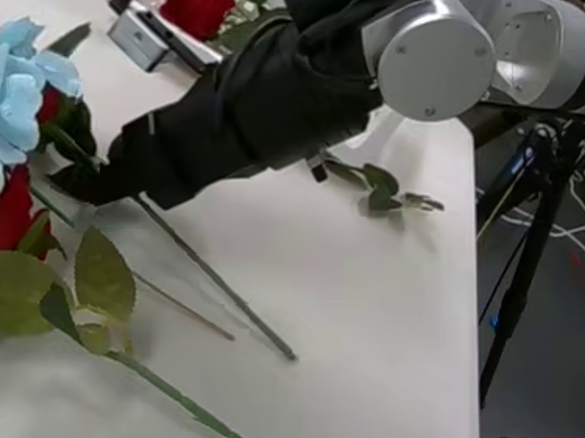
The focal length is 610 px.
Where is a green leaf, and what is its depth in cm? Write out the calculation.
Position in the image: (100, 276)
Edges: (105, 236), (105, 315)
Span in the image = 315 - 236 = 79 px
True span ≈ 4.3 cm
Depth = focal length × true span / span in the image = 610 × 4.3 / 79 = 33.2 cm
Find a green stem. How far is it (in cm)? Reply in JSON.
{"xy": [217, 281], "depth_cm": 46.1}
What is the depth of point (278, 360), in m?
0.429
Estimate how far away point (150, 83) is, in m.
0.652
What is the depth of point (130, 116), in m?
0.586
